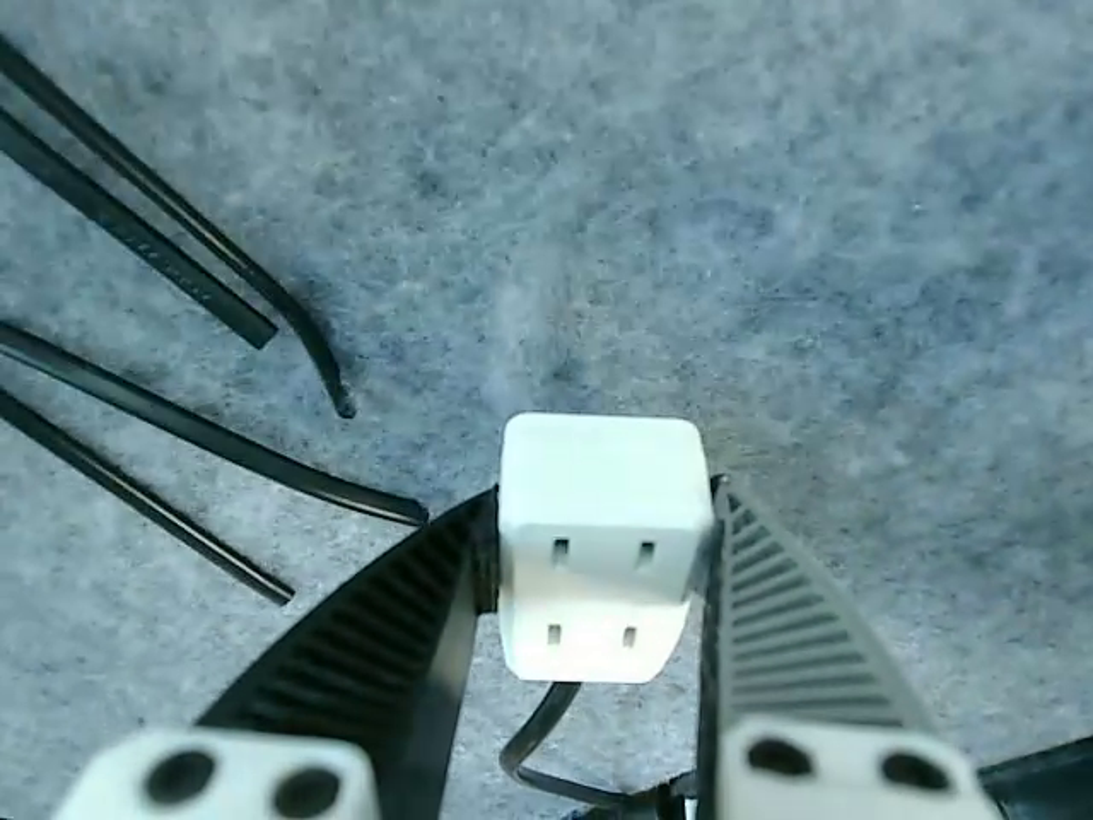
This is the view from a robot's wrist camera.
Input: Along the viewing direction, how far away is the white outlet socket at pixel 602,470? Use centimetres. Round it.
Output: 12
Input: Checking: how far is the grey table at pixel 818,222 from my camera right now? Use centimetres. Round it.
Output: 15
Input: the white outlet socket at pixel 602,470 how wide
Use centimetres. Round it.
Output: 3
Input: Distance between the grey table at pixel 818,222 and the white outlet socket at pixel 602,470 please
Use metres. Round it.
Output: 0.07
